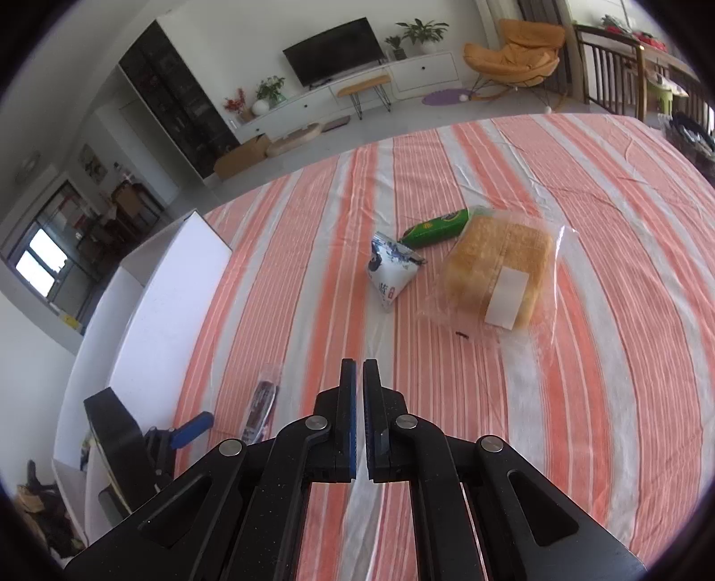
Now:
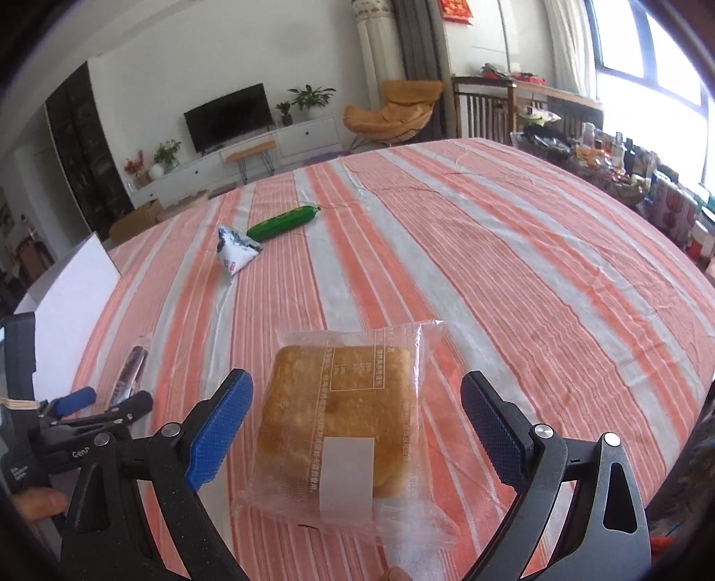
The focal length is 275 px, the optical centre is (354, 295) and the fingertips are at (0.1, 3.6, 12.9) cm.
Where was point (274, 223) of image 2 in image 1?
[439, 227]
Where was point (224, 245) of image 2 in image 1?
[380, 264]
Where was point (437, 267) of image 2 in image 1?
[623, 348]
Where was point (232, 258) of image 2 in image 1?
[390, 281]
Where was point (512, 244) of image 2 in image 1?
[687, 327]
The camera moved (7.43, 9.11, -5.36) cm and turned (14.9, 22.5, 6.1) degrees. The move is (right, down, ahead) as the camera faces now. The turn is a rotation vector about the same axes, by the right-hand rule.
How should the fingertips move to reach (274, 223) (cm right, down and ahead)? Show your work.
Match in image 1: (439, 227)
Lens distortion: small
Without the rotation = (439, 227) rotated by (-14.9, -22.5, -6.1) degrees = (324, 299)
Parallax in y = 299 - 223 = 76 px
Pixels from centre = 299 - 295 = 4 px
Depth = (focal length * move down - pixels from centre * move ahead) / parallax = (275 * 9.11 - 4 * (-5.36)) / 76 = (2505.25 - (-21.44)) / 76 = 2526.69 / 76 = 33.2 cm
Right of the camera ~ -10.2 cm
Down from the camera ~ -9.3 cm
Offset = (right, down, depth) - fingertips = (-10.2, -9.3, 33.2) - (0.1, 3.6, 12.9) = (-10.3, -12.9, 20.3) cm
Is that point where the fingertips would close? no
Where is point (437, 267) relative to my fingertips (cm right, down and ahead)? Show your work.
Match in image 1: (623, 348)
Lens distortion: large, but it has little effect on this depth
Without the rotation = (623, 348) rotated by (-14.9, -22.5, -6.1) degrees = (480, 386)
Parallax in y = 386 - 267 = 119 px
Pixels from centre = 386 - 295 = 91 px
Depth = (focal length * move down - pixels from centre * move ahead) / parallax = (275 * 9.11 - 91 * (-5.36)) / 119 = (2505.25 - (-487.76)) / 119 = 2993.01 / 119 = 25.2 cm
Right of the camera ~ 7.9 cm
Down from the camera ~ -2.7 cm
Offset = (right, down, depth) - fingertips = (7.9, -2.7, 25.2) - (0.1, 3.6, 12.9) = (7.8, -6.3, 12.3) cm
Is that point where the fingertips would close? no
